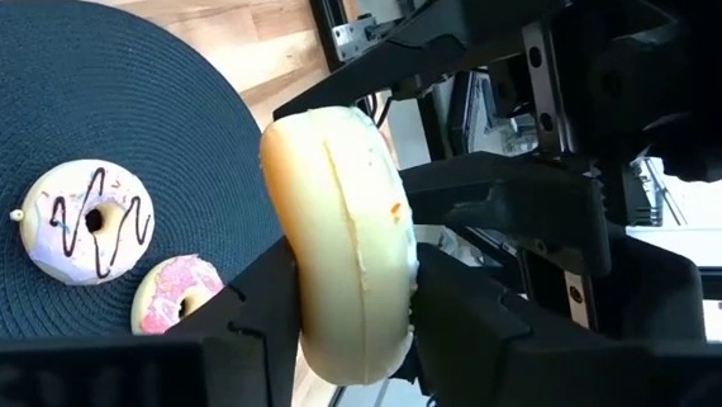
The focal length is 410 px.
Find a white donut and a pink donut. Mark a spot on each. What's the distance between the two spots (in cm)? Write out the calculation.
White donut: pixel (337, 195), depth ≈ 8.8 cm
Pink donut: pixel (183, 280), depth ≈ 31.7 cm
Gap across the image ≈ 13.2 cm
Depth gap = 31.7 − 8.8 = 22.9 cm
Total distance = √(gap across the image² + depth gap²) = √(13.2² + 22.9²) = 26.4 cm
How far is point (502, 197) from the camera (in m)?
0.114
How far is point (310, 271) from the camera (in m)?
0.089
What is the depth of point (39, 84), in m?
0.265
